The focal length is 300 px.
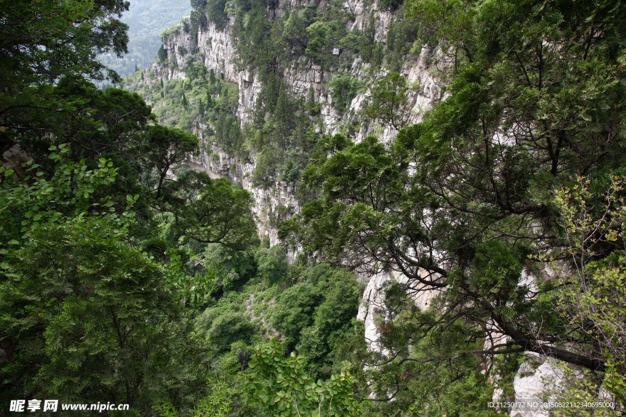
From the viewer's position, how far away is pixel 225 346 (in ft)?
66.0

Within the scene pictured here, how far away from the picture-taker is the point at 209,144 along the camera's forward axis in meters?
44.8

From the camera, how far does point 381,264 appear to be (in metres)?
4.52

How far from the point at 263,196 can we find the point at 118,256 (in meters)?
32.0

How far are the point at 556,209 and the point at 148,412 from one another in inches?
189

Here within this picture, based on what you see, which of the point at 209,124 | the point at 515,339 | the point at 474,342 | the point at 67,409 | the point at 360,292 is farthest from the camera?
the point at 209,124

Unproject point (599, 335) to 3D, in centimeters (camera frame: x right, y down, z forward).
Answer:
(266, 118, 275)

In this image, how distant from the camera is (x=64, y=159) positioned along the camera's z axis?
3.83m

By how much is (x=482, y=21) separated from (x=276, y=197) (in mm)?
28803

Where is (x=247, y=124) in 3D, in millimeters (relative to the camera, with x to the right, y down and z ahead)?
(-8187, -10532, 37219)

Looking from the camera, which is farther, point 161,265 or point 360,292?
point 360,292

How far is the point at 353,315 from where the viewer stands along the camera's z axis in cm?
1625

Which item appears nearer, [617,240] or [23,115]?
[617,240]

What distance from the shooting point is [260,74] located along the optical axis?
122 ft

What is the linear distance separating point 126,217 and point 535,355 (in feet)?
23.5

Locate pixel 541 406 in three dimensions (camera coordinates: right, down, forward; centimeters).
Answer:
(266, 231, 345)

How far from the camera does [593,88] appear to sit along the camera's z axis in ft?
9.58

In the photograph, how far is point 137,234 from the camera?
6.75 meters

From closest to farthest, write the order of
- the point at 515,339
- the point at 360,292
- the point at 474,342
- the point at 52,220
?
the point at 52,220 < the point at 515,339 < the point at 474,342 < the point at 360,292

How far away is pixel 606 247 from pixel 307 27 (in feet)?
119

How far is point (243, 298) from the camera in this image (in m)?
26.8

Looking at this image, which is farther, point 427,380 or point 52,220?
point 427,380

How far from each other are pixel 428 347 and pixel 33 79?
7257mm
